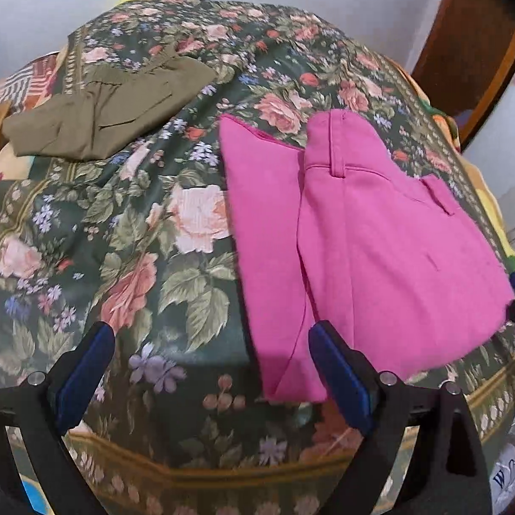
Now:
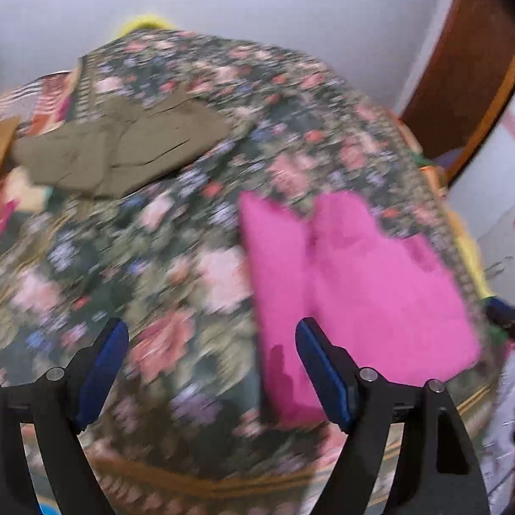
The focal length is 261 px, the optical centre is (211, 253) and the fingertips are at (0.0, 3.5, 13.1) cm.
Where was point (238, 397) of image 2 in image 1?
[209, 358]
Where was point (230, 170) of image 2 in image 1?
[214, 113]
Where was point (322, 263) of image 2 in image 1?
[320, 195]
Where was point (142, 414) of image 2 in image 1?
[108, 381]
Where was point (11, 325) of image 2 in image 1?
out of view
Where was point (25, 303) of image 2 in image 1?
[6, 270]
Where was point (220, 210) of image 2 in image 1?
[199, 148]
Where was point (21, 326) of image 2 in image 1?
out of view
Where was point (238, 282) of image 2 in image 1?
[216, 221]
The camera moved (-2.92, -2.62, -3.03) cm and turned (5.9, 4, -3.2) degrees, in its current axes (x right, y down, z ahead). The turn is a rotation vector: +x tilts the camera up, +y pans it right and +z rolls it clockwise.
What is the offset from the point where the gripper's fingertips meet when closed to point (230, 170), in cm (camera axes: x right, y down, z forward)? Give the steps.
Match in image 1: (214, 113)
Lens distortion: large, but it mostly cancels out here
With the camera's turn undone = (214, 113) rotated by (-5.9, -4, 3.2) degrees = (203, 146)
Shift in x = 203 - 230 = -27 px
Pixels from centre = 203 - 211 = -8 px
Depth = (focal length * move right - pixels from centre * move ahead) / shift = (261 * (-2.92) - (-8) * (-3.03)) / (-27) = (-762.12 - 24.24) / (-27) = -786.36 / (-27) = 29.1 cm
Right of the camera ~ 2.2 cm
Down from the camera ~ -9.6 cm
From the fingertips = (right, down, depth) - fingertips = (2.2, -9.6, 29.1) - (0.0, 3.5, 13.1) = (2.2, -13.1, 16.0) cm
Between the fingers? no
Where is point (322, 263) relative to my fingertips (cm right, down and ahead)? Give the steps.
Match in image 1: (320, 195)
Lens distortion: too large to triangulate
Depth ~ 19.2 cm
Right of the camera ~ 8.7 cm
Down from the camera ~ 0.8 cm
From the fingertips = (right, down, depth) - fingertips = (8.7, 0.8, 19.2) - (0.0, 3.5, 13.1) = (8.7, -2.7, 6.1) cm
Between the fingers? no
